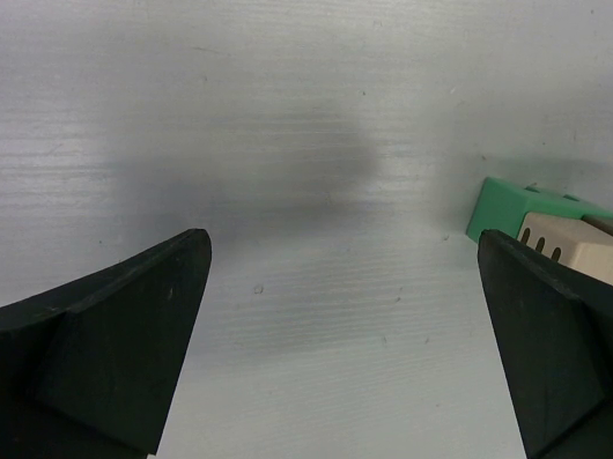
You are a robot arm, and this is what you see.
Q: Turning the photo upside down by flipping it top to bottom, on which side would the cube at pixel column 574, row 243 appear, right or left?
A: Right
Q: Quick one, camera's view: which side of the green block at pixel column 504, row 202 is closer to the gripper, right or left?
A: Left
